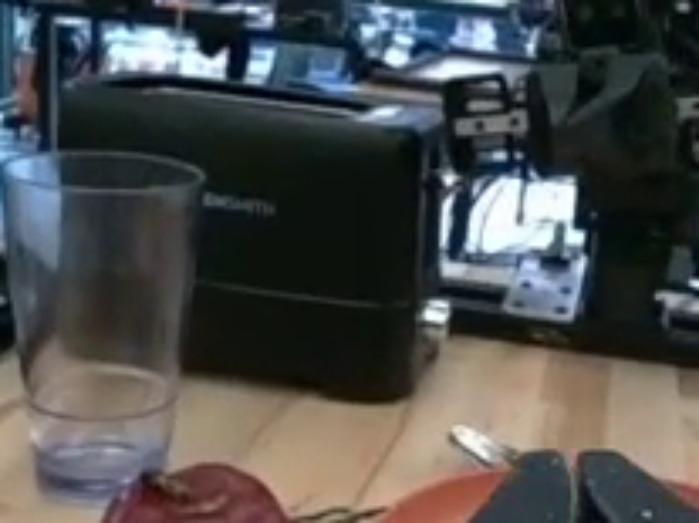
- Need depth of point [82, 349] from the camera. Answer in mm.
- 475 mm
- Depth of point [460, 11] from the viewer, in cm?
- 423.3 cm
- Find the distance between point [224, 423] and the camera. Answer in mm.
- 587 mm
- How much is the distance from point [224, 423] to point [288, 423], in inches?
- 1.3 in
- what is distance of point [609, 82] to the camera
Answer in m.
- 0.575 m
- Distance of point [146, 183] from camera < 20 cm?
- No
